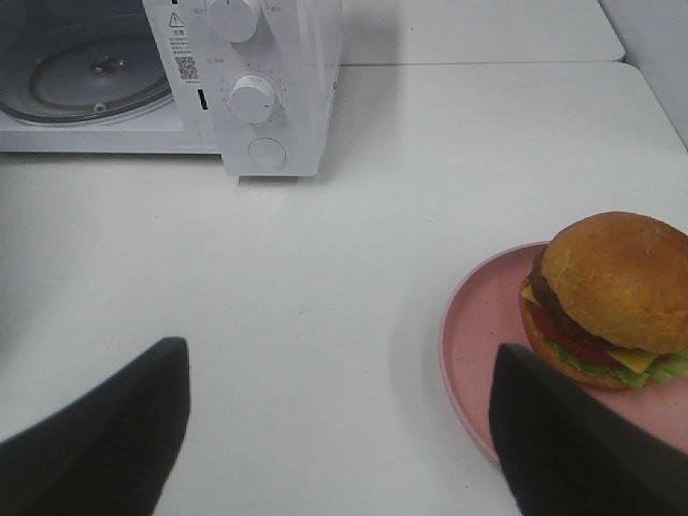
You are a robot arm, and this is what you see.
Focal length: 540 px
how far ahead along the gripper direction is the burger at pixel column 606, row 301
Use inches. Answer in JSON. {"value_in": 7.1}
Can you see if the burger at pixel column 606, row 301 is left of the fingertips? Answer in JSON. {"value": false}
